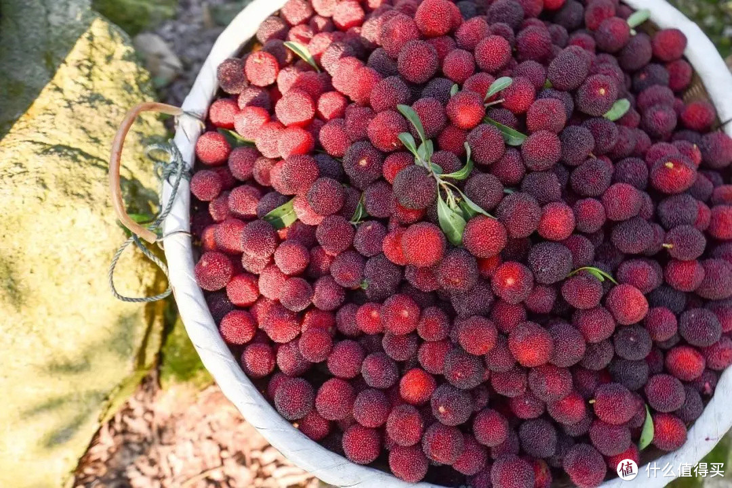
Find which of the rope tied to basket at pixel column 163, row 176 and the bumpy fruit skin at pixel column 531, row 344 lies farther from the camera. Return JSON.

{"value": "rope tied to basket"}

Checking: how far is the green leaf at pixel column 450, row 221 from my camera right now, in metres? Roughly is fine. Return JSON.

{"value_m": 0.46}

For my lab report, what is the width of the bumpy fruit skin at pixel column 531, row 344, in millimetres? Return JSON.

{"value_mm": 28}

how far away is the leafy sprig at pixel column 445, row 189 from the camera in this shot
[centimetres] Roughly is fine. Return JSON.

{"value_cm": 45}

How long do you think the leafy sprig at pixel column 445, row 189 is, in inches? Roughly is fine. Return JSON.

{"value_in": 4}

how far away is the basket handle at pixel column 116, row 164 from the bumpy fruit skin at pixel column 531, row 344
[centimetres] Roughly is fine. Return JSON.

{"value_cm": 29}

